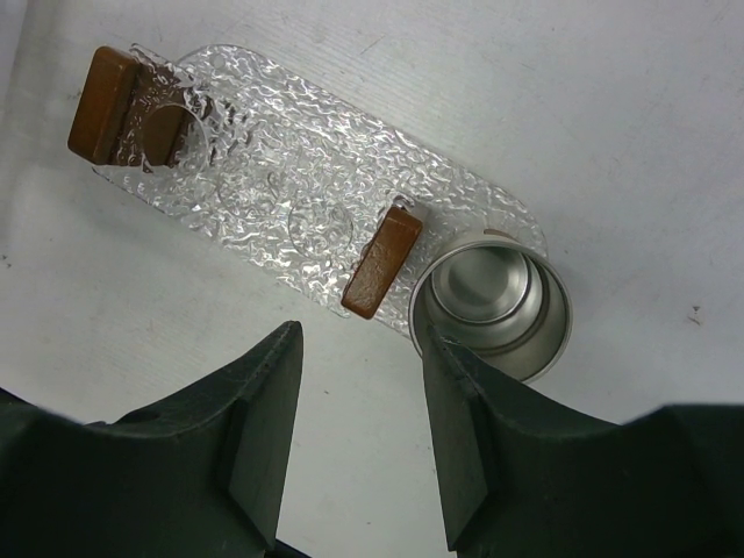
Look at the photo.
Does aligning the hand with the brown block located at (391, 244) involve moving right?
yes
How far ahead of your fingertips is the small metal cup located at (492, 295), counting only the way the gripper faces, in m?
Estimated 0.104 m.
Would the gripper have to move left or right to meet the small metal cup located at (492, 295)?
Right.
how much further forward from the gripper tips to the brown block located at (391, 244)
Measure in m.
About 0.076 m.
